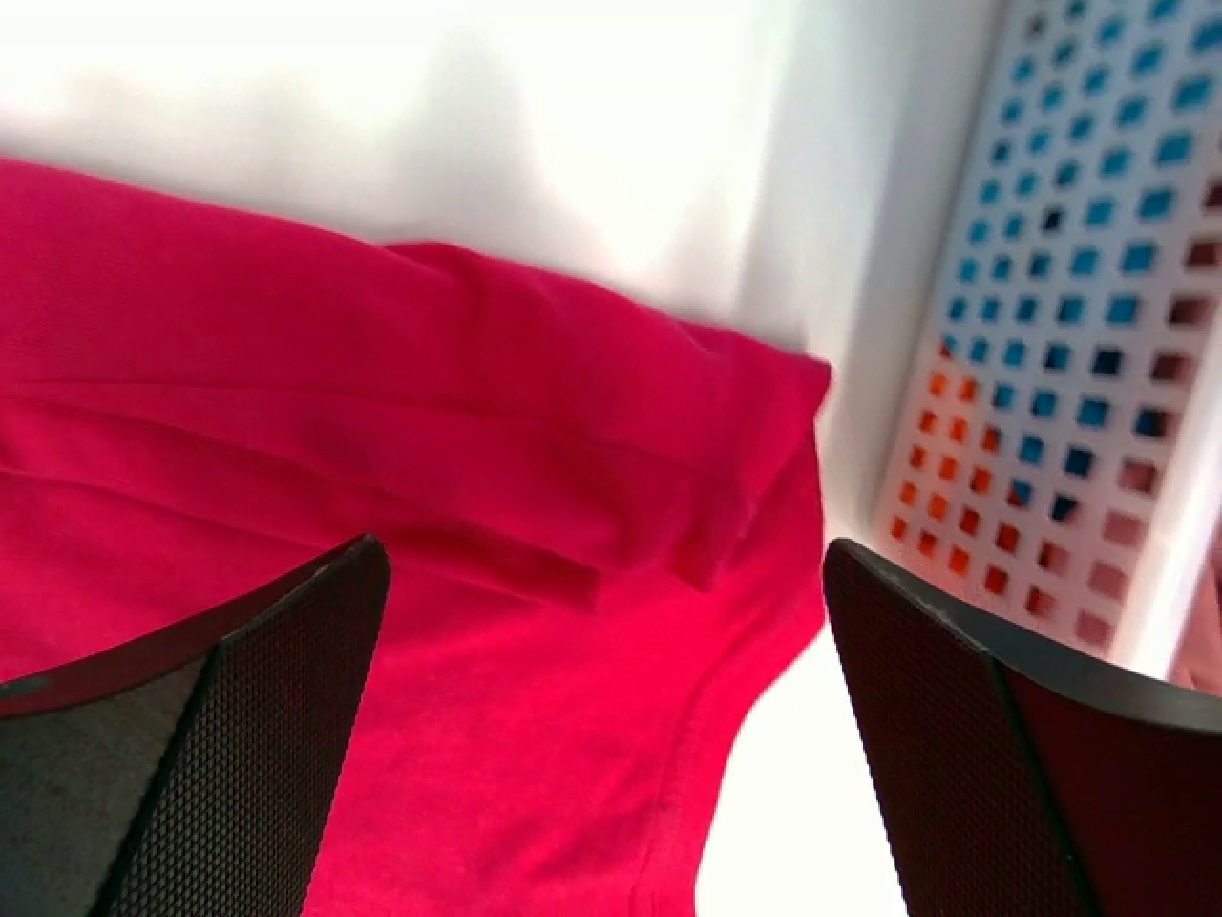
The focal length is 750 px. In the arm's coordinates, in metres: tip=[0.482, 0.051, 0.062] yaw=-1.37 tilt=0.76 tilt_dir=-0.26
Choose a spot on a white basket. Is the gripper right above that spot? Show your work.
White basket: pixel (1054, 478)
Spot straight below the gripper: (568, 522)
Gap right in the image ≈ 0.091 m
Gap up in the image ≈ 0.013 m
Image right, in the arm's axes = (cos(yaw), sin(yaw)) = (cos(-1.37), sin(-1.37)) = (0.199, -0.980)
Image up, in the arm's axes = (-sin(yaw), cos(yaw)) = (0.980, 0.199)
Move = gap right · image right + gap up · image up = 0.091 · (0.199, -0.980) + 0.013 · (0.980, 0.199) = (0.031, -0.087) m
New position = tip + move = (0.482, 0.051) + (0.031, -0.087) = (0.513, -0.036) m
Length of the move = √(0.031² + (-0.087)²) = 0.092 m
Lined up (within 0.02 m)? 0.092 ≥ 0.02, so no
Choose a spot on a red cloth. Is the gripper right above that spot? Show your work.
Red cloth: pixel (239, 392)
Spot straight below the gripper: (568, 522)
Gap right in the image ≈ -0.064 m
Gap up in the image ≈ 0.032 m
Image right, in the arm's axes = (cos(yaw), sin(yaw)) = (cos(-1.37), sin(-1.37)) = (0.199, -0.980)
Image up, in the arm's axes = (-sin(yaw), cos(yaw)) = (0.980, 0.199)
Move = gap right · image right + gap up · image up = -0.064 · (0.199, -0.980) + 0.032 · (0.980, 0.199) = (0.019, 0.069) m
New position = tip + move = (0.482, 0.051) + (0.019, 0.069) = (0.501, 0.120) m
Length of the move = √(0.019² + 0.069²) = 0.072 m
Lined up (within 0.02 m)? 0.072 ≥ 0.02, so no
